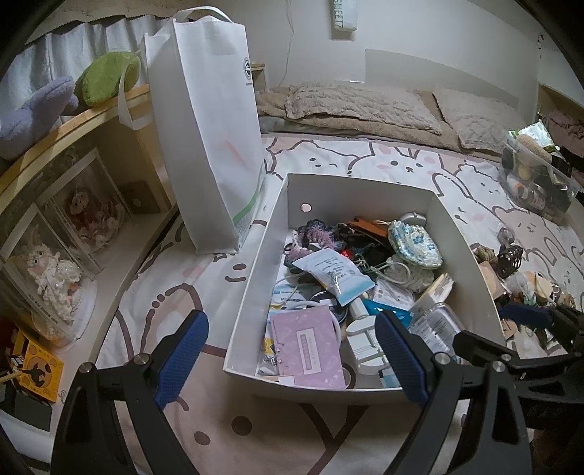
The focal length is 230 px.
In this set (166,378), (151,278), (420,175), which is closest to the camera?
(166,378)

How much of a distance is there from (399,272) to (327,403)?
197mm

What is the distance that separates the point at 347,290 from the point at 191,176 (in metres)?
0.25

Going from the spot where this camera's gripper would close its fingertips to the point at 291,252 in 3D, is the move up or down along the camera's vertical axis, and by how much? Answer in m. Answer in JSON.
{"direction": "up", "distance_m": 0.032}

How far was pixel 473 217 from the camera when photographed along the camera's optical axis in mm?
422

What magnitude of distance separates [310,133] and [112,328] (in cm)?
85.4

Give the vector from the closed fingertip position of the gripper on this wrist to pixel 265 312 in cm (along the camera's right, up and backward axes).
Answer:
(-2.9, -3.8, -12.8)

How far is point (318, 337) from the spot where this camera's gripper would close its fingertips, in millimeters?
109

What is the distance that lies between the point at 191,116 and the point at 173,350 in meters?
0.26

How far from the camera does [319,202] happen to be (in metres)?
0.38

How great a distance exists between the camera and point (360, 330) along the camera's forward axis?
0.22m

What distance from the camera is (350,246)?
355 mm

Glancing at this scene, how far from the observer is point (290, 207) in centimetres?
39.1

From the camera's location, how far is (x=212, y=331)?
0.897ft

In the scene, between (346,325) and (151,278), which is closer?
(346,325)

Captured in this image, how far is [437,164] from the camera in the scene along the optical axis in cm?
59.7

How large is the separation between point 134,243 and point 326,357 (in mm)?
406

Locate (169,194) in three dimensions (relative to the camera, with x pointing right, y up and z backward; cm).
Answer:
(-27.1, 12.6, -44.4)

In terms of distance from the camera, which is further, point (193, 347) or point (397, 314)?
point (397, 314)

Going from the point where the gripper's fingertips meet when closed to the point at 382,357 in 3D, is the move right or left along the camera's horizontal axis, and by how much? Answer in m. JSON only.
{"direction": "right", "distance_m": 0.090}

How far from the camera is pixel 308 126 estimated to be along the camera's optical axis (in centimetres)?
77.2

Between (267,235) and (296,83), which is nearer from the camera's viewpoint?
(267,235)

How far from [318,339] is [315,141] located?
0.68 metres

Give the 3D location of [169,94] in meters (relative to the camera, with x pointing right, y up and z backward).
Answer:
(-0.148, 0.192, -0.196)

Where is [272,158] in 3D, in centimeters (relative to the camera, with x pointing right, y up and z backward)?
(-5.1, 27.7, -63.4)

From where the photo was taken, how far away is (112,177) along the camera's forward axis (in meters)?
0.35

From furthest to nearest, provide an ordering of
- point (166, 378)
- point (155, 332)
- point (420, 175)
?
point (420, 175) > point (155, 332) > point (166, 378)
